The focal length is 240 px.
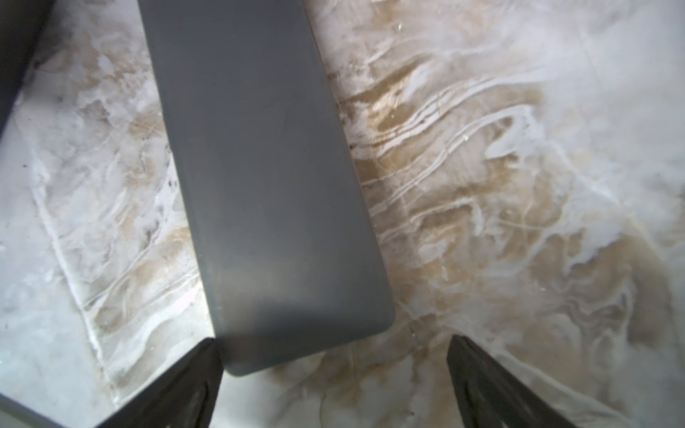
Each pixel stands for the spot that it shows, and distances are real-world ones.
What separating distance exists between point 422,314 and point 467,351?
0.92 inches

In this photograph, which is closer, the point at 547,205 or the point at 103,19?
the point at 547,205

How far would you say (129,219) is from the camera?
12.4 centimetres

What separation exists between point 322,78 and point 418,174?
0.062 m

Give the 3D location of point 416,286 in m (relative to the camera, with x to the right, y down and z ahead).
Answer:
(0.036, 0.032, 0.111)

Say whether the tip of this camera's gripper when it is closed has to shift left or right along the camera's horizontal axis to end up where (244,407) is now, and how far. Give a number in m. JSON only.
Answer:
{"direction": "left", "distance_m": 0.044}

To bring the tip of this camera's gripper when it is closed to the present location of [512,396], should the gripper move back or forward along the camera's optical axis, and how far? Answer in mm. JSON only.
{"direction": "back", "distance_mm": 29}

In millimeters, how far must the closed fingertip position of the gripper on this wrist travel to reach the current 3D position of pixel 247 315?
39

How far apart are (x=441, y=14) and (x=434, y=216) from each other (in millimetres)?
95

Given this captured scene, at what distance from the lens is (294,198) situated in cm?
10.4

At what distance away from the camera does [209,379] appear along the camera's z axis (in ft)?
0.286

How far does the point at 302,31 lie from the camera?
0.115 metres

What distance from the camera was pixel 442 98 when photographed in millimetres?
117

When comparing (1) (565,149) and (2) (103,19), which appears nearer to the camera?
(1) (565,149)

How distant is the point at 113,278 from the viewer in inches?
4.79

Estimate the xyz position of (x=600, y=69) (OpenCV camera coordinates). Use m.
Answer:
(0.124, -0.063, 0.112)

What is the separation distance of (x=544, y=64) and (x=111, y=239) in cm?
23.0

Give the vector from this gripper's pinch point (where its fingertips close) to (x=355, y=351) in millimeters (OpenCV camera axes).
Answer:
(7, 8, 15)

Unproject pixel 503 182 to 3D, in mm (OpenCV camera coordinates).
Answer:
(77, -14, 112)

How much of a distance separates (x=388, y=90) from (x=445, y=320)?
0.105m

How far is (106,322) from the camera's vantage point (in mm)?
120

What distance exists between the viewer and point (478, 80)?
11.6 centimetres

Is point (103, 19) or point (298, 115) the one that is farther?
point (103, 19)

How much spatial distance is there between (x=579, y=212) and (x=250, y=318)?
0.491 ft

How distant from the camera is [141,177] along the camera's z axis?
0.410ft
